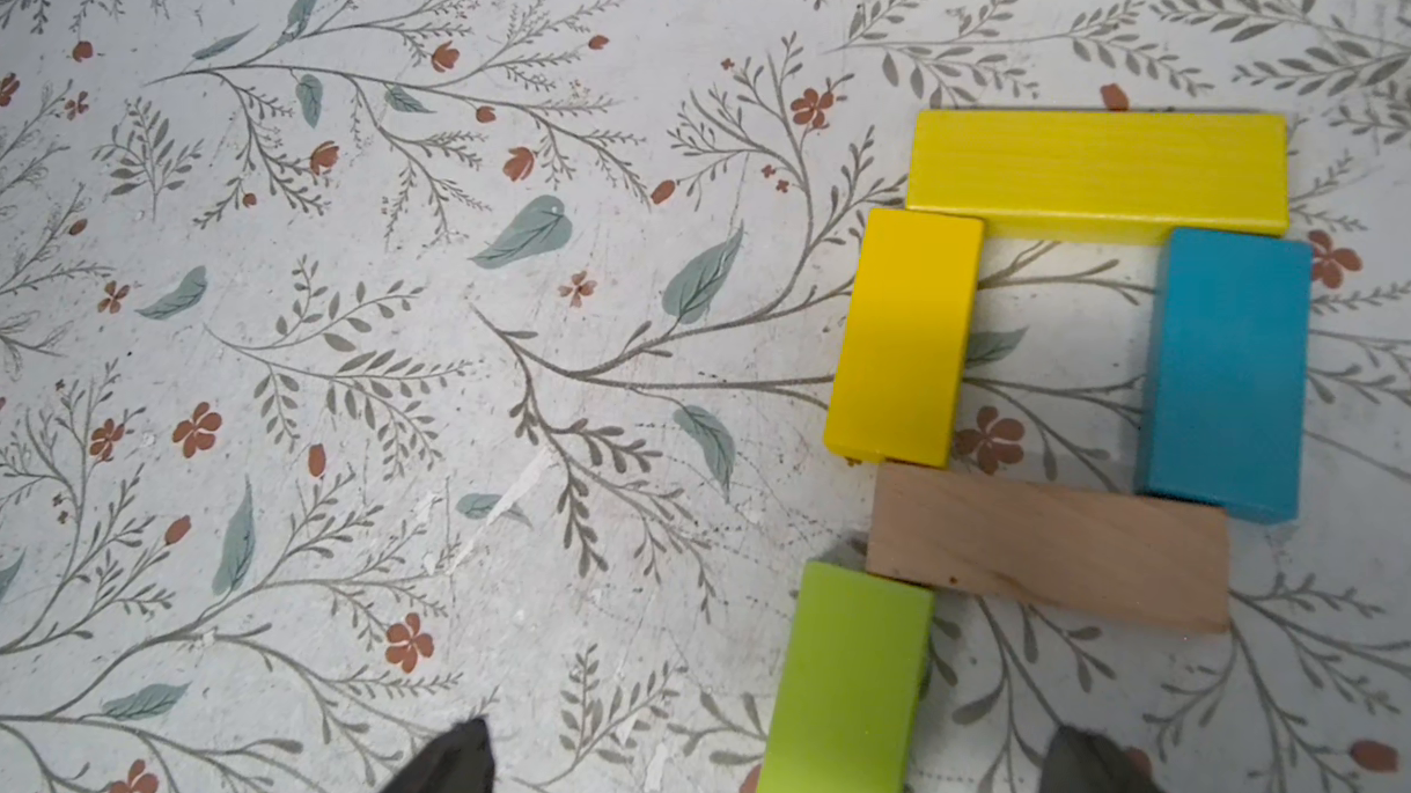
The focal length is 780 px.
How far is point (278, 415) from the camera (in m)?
0.244
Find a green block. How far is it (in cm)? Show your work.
Pixel: (843, 734)
Edges: (772, 718), (909, 751)
Span in the image = √((909 - 772)² + (751 - 718)²) = 141 px
True span ≈ 3.0 cm
Depth = focal length × true span / span in the image = 780 × 3.0 / 141 = 16.6 cm
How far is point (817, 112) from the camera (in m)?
0.237
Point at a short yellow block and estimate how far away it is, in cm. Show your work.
Pixel: (901, 337)
Edges: (883, 462), (926, 213)
Span in the image = √((926 - 883)² + (462 - 213)²) = 253 px
True span ≈ 6.1 cm
Depth = focal length × true span / span in the image = 780 × 6.1 / 253 = 18.8 cm
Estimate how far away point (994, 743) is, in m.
0.176
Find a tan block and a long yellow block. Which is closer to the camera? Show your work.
Tan block: at (1045, 545), depth ≈ 17.3 cm
Long yellow block: at (1095, 173), depth ≈ 19.7 cm
Depths: 17.3 < 19.7
Closer: tan block
